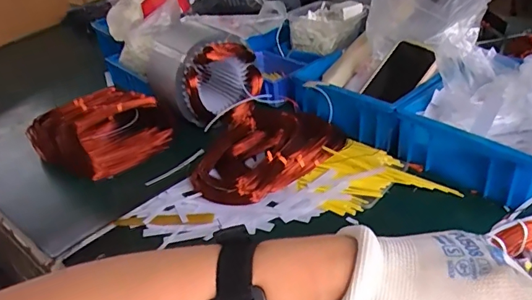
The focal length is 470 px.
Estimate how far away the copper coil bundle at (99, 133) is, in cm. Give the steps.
Endpoints: (44, 161), (162, 106)
True span ≈ 21.0 cm
Apparent span = √((162 − 44)² + (161 − 106)²) = 130 px
Depth = focal length × true span / apparent span = 470 × 21.0 / 130 = 75.9 cm
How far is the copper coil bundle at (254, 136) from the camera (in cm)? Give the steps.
Endpoints: (195, 190), (318, 116)
True span ≈ 21.1 cm
Apparent span = √((318 − 195)² + (190 − 116)²) = 144 px
Depth = focal length × true span / apparent span = 470 × 21.1 / 144 = 68.9 cm
